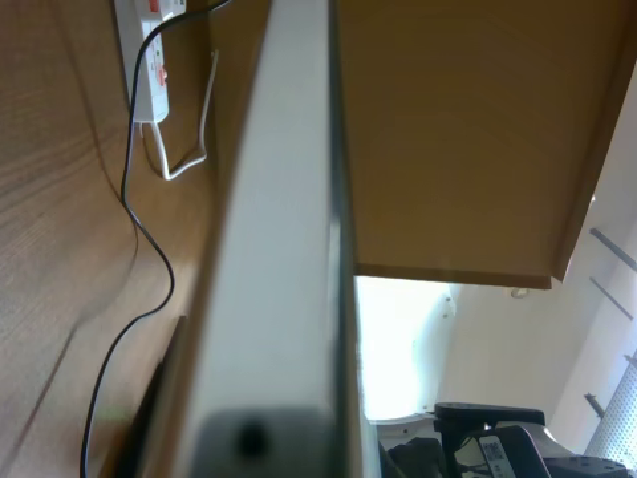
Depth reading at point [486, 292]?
Approx. 293.4 cm.
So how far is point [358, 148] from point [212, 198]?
Approx. 30.7 cm.
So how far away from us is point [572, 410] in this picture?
Approx. 290.7 cm.
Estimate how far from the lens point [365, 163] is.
Approx. 88.8 cm.
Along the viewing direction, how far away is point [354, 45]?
Approx. 79.3 cm.
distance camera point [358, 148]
Approx. 87.3 cm.
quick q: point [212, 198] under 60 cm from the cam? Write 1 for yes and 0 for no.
0
